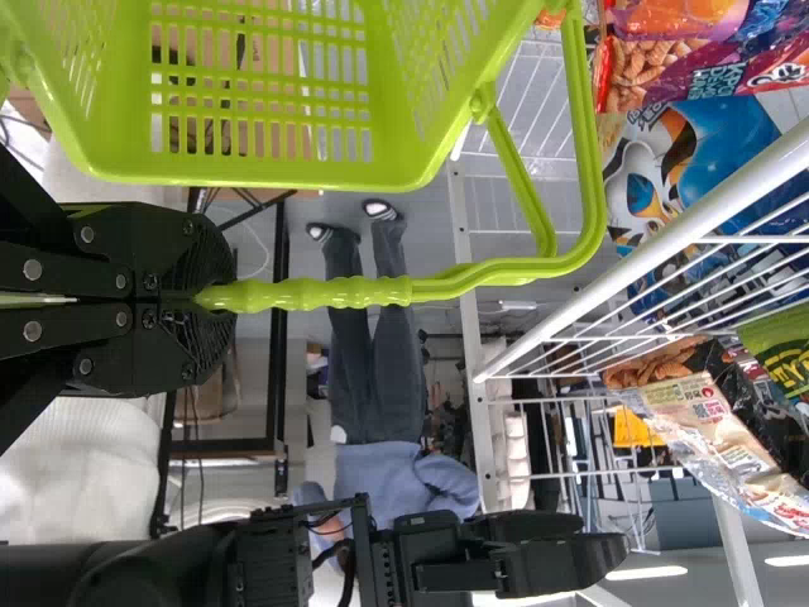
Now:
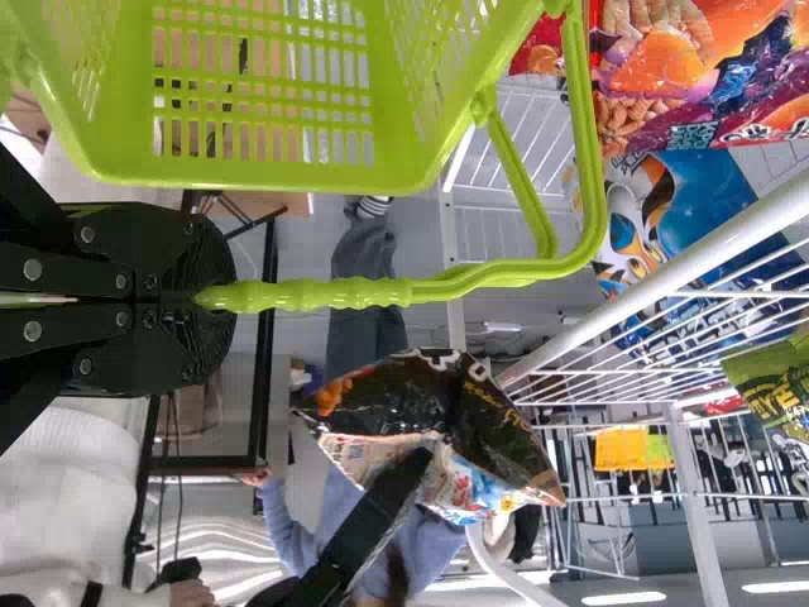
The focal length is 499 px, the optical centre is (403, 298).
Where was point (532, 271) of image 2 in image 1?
moved
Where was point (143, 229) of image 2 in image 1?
on the gripper
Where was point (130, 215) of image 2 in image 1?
on the gripper
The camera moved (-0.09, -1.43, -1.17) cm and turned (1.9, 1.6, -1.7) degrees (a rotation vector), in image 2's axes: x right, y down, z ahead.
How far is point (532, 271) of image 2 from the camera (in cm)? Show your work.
Same point in image 1: it moved, so can't triangulate
Depth ≈ 19.3 cm
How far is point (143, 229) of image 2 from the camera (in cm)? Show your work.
Same point in image 1: it moves with the camera, so can't triangulate
Depth ≈ 14.3 cm
